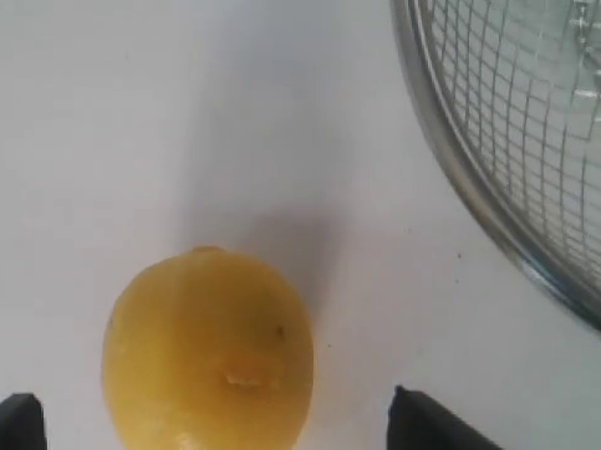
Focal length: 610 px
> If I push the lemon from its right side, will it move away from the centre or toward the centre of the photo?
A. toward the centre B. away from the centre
B
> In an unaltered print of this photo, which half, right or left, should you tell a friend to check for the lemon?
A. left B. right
A
